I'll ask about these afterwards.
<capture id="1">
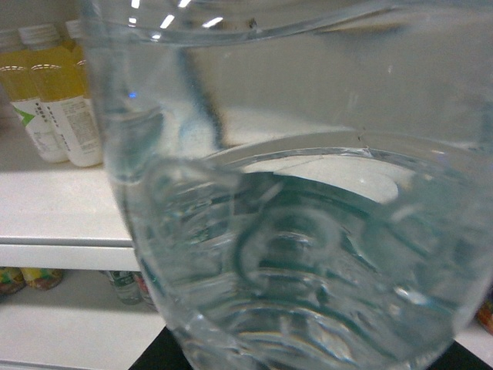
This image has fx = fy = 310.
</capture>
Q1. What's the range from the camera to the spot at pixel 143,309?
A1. approx. 587 millimetres

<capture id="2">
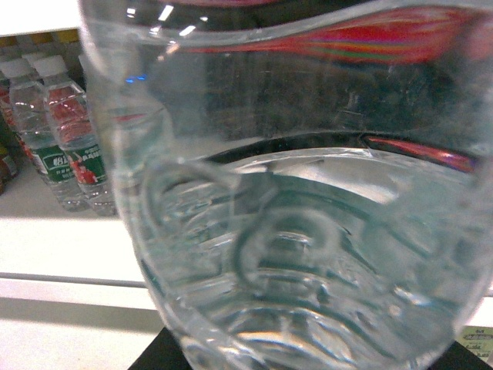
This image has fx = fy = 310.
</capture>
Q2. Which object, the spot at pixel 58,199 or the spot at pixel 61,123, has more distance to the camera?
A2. the spot at pixel 58,199

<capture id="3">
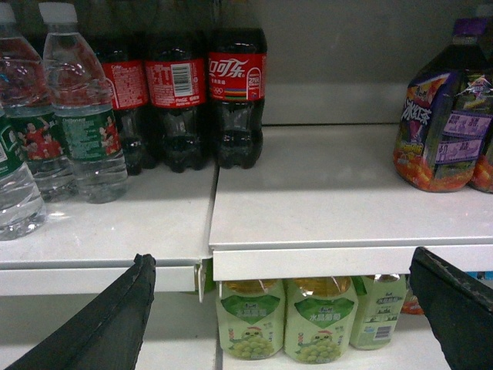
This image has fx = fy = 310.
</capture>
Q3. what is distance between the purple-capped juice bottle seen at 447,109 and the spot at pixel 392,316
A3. approx. 287 millimetres

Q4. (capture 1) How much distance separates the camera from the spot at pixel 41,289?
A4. approx. 651 millimetres

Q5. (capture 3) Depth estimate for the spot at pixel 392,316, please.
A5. approx. 438 millimetres

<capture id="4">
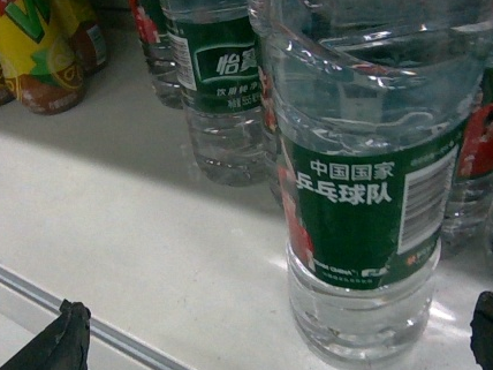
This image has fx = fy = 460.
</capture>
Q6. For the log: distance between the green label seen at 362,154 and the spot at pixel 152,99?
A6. approx. 333 millimetres

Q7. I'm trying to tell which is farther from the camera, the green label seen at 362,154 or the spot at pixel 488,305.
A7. the green label seen at 362,154

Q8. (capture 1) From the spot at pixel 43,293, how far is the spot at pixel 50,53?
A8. approx. 514 millimetres

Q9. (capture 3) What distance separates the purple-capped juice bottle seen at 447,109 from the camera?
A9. approx. 353 millimetres

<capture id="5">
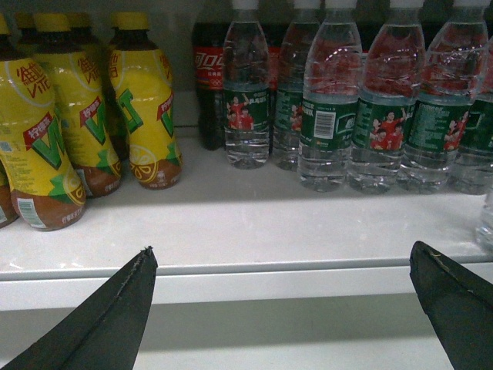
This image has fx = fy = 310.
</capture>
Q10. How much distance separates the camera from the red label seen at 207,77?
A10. approx. 450 millimetres

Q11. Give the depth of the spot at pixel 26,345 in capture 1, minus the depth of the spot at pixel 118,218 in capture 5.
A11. 204 millimetres

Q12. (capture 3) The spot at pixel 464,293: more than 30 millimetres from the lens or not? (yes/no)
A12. yes

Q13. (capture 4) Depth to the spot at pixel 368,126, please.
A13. approx. 116 millimetres

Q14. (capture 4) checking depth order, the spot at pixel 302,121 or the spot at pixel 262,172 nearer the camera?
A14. the spot at pixel 302,121

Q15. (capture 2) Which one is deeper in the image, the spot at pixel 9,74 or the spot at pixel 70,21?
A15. the spot at pixel 9,74

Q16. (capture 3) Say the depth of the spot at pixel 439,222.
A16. approx. 344 millimetres

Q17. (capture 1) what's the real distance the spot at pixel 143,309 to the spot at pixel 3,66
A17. approx. 449 millimetres

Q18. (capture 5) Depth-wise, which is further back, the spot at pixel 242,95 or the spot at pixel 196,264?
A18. the spot at pixel 242,95

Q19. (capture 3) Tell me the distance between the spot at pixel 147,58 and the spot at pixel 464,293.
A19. approx. 411 millimetres

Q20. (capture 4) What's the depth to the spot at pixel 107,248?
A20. approx. 285 millimetres

